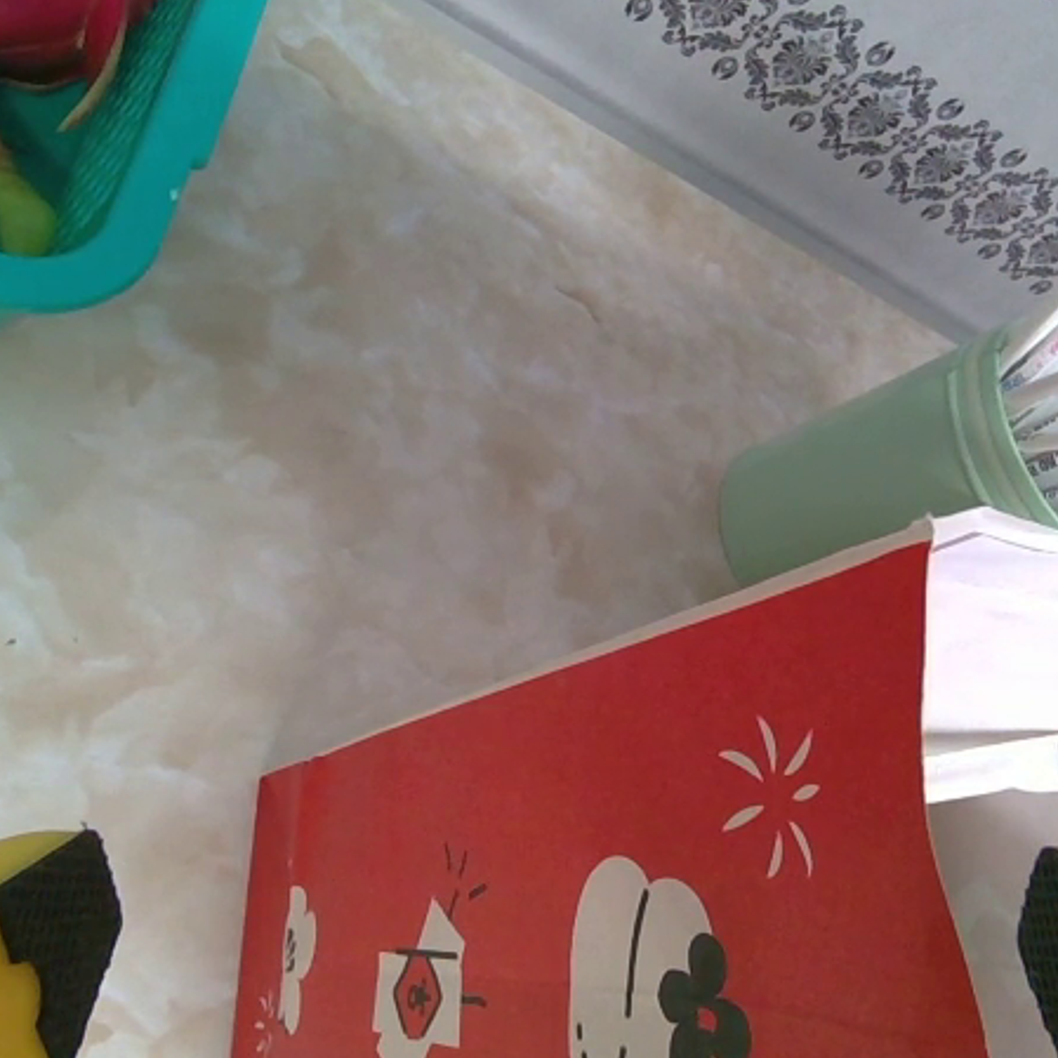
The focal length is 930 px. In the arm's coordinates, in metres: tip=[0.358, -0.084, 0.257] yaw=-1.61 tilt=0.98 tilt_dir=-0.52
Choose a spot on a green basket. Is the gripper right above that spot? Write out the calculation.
Green basket: pixel (114, 175)
Going straight down, the gripper lands at: (111, 897)
Error right in the picture ≈ -0.046 m
Error up in the picture ≈ 0.182 m
Picture right, in the arm's axes = (cos(yaw), sin(yaw)) = (cos(-1.61), sin(-1.61)) = (-0.039, -0.999)
Picture up, in the arm's axes = (-sin(yaw), cos(yaw)) = (0.999, -0.039)
Move = error right × picture right + error up × picture up = -0.046 × (-0.039, -0.999) + 0.182 × (0.999, -0.039) = (0.184, 0.039) m
Goal = tip + move = (0.358, -0.084) + (0.184, 0.039) = (0.542, -0.045) m
Distance to move = √(0.184² + 0.039²) = 0.188 m
Lined up (within 0.02 m)? 0.188 ≥ 0.02, so no
